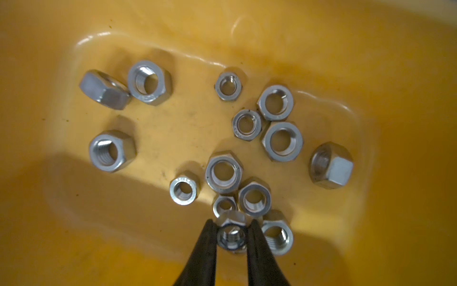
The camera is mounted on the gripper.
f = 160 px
Looking at a see-through print of this image from behind, is the hex nut @ (108, 164) to the left or right of the small silver hexagonal metal nut @ (224, 187)? Answer: right
To start with the leftmost of the two items in the image, which should the arm pick up, the hex nut @ (108, 164) or the small silver hexagonal metal nut @ (224, 187)? Answer: the hex nut
